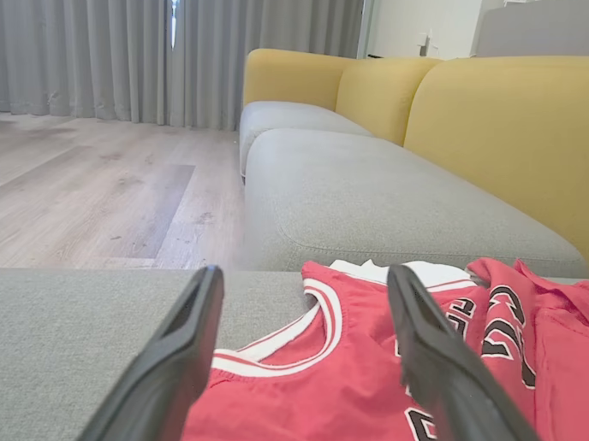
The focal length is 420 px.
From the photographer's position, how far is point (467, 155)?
1202mm

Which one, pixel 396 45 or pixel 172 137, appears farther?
pixel 172 137

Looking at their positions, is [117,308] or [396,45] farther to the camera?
[396,45]

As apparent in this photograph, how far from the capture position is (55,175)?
1.872 m

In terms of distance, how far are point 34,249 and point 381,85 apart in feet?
4.990

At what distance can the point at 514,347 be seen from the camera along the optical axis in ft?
0.857

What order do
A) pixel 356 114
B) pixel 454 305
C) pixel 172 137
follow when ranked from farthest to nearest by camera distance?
pixel 172 137
pixel 356 114
pixel 454 305

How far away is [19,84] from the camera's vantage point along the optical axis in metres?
3.253

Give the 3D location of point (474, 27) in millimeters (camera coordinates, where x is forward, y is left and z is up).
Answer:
(1761, -753, 805)

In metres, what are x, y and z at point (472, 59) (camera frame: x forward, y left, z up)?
(1.360, -0.577, 0.520)

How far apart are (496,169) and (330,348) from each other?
0.942 meters

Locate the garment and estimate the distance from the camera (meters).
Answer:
(336, 398), 0.229 meters

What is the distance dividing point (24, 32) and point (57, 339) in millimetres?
3715

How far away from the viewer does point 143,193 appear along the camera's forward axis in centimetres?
177.4

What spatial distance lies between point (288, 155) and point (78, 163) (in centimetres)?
146.3

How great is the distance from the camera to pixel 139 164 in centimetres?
219.7

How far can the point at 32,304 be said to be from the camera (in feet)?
1.078

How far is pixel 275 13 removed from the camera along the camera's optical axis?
10.993ft
